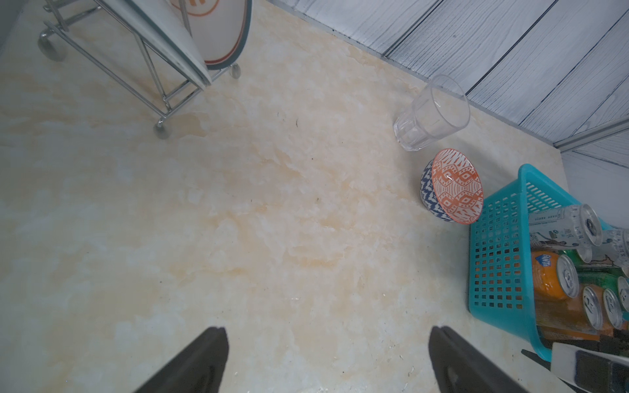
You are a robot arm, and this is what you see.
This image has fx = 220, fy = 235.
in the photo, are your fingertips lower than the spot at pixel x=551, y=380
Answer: no
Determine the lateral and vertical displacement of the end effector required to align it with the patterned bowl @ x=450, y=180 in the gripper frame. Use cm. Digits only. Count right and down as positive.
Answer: 21.7, 4.3
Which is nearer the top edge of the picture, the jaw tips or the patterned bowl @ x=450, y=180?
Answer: the patterned bowl @ x=450, y=180
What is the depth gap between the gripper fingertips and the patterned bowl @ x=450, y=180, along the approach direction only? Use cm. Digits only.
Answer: 28.5
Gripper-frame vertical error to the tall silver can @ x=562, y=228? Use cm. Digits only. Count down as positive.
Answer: 8.4
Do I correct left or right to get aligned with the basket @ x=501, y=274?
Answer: right
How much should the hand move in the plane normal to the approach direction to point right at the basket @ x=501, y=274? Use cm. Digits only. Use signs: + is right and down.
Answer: 26.5, 14.2
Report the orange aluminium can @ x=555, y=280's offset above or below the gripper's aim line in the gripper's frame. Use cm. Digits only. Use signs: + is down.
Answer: 13.9
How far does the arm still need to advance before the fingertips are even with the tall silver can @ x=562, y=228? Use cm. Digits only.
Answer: 21.2
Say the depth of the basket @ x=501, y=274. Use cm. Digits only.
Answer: 32.4
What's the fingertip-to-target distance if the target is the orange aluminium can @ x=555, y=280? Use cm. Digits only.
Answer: 39.8
